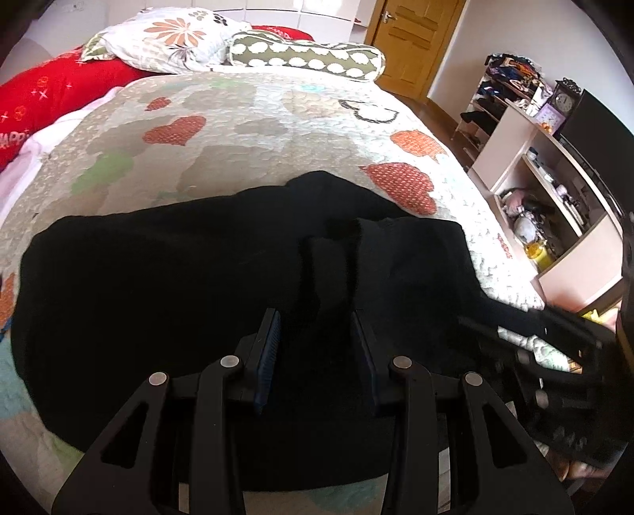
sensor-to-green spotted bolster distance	458 mm
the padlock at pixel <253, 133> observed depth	Not in this picture
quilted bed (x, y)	<258, 131>
